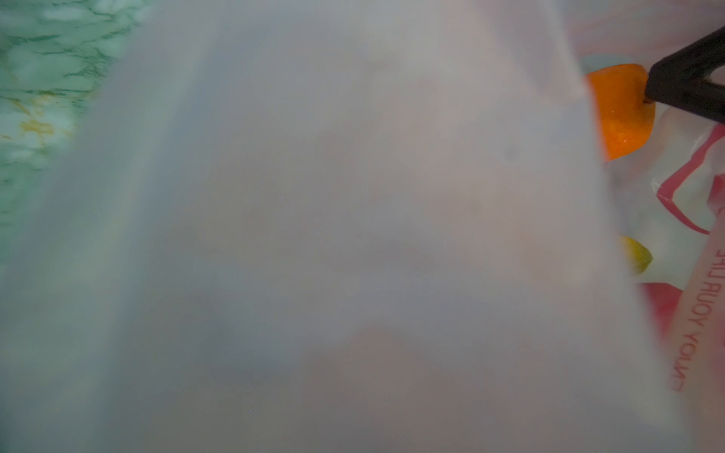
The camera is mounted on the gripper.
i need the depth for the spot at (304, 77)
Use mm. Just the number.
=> 152
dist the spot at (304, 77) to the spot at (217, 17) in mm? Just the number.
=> 58
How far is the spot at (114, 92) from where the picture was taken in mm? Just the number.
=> 130
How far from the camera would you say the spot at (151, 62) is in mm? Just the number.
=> 136
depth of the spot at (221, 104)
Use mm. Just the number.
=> 139
